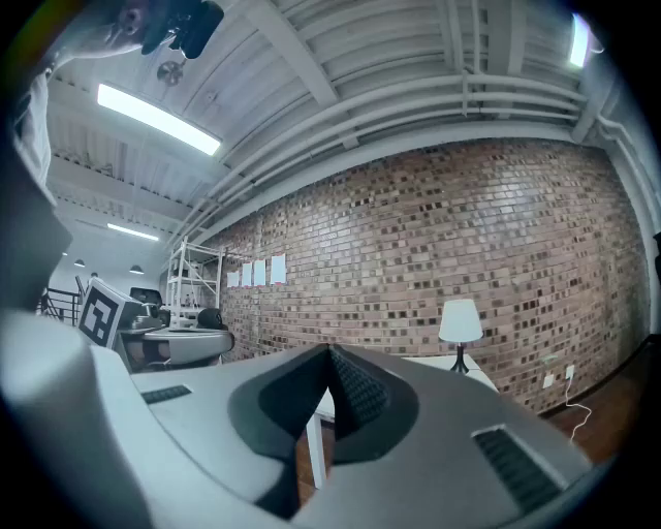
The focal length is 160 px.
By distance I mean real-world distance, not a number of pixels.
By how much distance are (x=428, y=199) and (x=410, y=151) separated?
0.499m

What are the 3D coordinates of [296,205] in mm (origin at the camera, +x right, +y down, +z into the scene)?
(-340, -586, 1498)

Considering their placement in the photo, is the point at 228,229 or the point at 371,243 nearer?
the point at 371,243

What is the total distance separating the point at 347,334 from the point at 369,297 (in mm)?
314

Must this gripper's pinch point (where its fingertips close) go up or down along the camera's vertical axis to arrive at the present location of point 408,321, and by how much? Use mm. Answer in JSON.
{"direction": "down", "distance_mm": 320}

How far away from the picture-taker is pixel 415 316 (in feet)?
2.893

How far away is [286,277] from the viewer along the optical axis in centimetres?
139.7

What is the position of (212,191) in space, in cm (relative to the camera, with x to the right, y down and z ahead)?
(-148.8, -89.9, 158.1)

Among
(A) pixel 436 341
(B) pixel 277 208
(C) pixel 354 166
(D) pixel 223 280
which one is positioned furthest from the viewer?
(D) pixel 223 280

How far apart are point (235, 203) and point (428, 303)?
2.671m

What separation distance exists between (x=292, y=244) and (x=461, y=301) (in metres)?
1.318

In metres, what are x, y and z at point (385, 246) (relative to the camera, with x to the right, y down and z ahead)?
(0.383, -0.117, 1.047)

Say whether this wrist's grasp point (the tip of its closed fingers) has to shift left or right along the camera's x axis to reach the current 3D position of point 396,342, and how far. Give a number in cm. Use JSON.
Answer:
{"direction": "right", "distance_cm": 43.0}

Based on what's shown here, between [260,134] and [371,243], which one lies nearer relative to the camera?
[371,243]

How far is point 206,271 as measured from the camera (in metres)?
2.308

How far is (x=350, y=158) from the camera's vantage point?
1.302 meters

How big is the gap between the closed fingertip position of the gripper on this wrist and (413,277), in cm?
98.5

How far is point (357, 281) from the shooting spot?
3.592 feet

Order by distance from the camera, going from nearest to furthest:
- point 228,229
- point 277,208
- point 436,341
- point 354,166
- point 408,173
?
point 436,341 → point 408,173 → point 354,166 → point 277,208 → point 228,229

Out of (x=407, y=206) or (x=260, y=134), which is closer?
(x=407, y=206)

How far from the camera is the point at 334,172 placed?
135.8 cm

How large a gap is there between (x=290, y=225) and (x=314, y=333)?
1012 mm

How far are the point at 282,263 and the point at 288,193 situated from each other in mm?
778

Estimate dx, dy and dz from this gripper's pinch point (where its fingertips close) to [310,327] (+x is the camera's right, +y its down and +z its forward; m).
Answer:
(-0.157, 0.464, 1.095)

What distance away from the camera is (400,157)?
3.574 feet

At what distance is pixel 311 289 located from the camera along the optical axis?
49.42 inches

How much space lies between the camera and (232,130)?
119.1 cm
